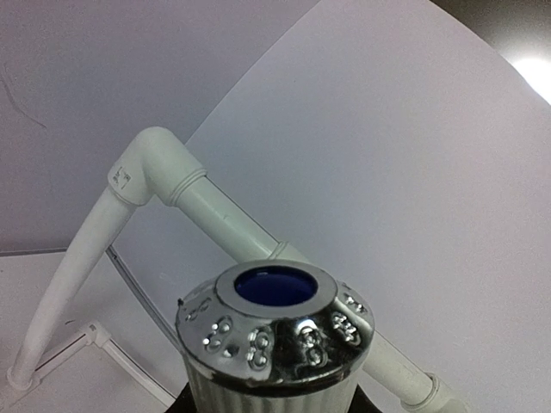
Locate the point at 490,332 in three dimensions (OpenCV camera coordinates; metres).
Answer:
(0.424, 0.241, 0.424)

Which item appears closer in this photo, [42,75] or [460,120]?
[42,75]

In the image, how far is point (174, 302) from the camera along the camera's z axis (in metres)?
0.61

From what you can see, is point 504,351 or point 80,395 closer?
point 80,395

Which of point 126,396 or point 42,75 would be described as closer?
point 42,75

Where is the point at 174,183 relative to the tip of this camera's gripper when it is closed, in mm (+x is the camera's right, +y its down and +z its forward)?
(-56, -64, 69)

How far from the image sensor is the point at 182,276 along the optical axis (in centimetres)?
61.1

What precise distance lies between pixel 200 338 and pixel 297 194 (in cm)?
50.2

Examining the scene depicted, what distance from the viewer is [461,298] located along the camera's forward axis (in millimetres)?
449

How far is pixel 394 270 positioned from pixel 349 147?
23.8 cm

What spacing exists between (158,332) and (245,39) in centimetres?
61.0

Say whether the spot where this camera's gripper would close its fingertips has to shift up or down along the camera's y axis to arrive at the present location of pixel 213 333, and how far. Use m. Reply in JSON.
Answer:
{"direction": "up", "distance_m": 0.027}

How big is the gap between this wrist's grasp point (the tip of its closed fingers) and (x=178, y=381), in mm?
505

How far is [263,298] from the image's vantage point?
69mm

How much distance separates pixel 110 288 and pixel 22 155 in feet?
1.09

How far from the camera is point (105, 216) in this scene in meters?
0.18

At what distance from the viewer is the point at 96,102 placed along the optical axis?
370mm

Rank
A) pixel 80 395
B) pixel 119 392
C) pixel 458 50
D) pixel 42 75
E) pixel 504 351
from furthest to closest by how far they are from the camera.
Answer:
pixel 458 50
pixel 504 351
pixel 119 392
pixel 80 395
pixel 42 75

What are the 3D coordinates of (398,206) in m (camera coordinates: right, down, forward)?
(0.229, -0.002, 0.494)

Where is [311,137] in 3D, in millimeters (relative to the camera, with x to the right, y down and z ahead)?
(79, -131, 544)

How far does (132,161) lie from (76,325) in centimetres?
41.8

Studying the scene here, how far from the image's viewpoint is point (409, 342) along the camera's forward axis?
47.2cm

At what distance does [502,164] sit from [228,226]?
0.54m

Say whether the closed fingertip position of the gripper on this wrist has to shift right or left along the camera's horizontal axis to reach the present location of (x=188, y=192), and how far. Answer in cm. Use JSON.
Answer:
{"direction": "left", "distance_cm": 4.8}

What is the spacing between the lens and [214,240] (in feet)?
0.56

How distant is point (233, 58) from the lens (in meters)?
0.52

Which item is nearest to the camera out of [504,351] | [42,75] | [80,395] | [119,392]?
[42,75]
